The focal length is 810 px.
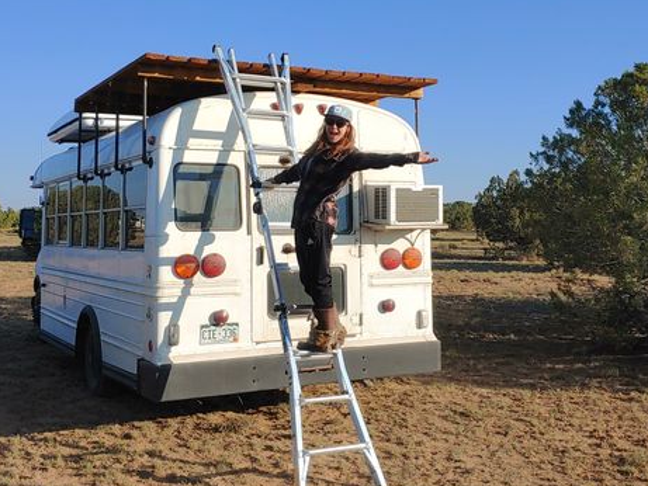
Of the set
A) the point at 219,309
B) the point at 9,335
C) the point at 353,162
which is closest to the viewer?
the point at 353,162

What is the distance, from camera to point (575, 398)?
795 centimetres

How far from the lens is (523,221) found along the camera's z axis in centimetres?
1114

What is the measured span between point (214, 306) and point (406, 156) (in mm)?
2100

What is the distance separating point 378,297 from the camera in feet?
22.8

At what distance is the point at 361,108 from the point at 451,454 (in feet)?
9.67

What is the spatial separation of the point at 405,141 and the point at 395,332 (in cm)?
168

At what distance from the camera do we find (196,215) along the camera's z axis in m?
6.39

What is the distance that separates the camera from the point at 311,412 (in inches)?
302

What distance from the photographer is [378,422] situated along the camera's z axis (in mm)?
7218

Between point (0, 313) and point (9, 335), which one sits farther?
point (0, 313)

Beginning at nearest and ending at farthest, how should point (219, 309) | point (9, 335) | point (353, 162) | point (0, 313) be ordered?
point (353, 162) < point (219, 309) < point (9, 335) < point (0, 313)

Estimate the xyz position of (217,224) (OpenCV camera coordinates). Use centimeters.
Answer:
(-84, -15, 645)

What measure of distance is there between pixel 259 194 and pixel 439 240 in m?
37.6

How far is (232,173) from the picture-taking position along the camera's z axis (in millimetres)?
6532

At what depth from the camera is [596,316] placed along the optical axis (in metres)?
9.91

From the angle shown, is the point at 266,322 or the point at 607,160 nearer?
the point at 266,322

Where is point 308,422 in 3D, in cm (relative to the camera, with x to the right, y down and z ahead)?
(-13, 157, 729)

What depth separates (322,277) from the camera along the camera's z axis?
5.65 meters

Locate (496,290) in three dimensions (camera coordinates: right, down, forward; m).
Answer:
(3.89, 1.05, 18.18)

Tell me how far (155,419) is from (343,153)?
130 inches

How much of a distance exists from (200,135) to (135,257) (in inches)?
45.0

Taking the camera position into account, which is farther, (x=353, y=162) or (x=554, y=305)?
(x=554, y=305)
